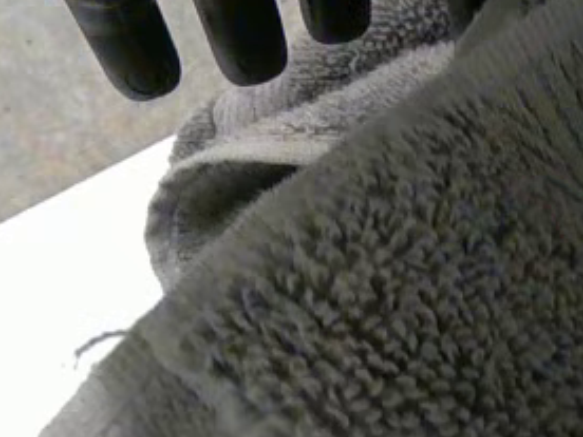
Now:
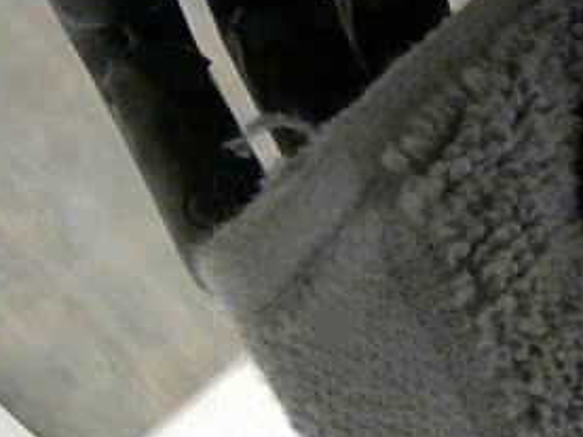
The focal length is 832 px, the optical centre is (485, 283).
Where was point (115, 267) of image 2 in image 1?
out of view
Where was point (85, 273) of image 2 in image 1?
out of view
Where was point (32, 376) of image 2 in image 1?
out of view
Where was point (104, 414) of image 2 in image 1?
out of view
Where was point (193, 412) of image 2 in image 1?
out of view
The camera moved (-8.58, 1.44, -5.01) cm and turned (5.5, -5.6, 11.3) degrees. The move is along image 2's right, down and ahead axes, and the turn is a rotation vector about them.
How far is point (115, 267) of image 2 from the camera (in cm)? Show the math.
Match in image 1: out of view, so can't triangulate
Estimated depth: about 64.0 cm
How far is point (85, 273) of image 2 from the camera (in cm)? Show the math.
Match in image 1: out of view, so can't triangulate
Estimated depth: about 63.4 cm
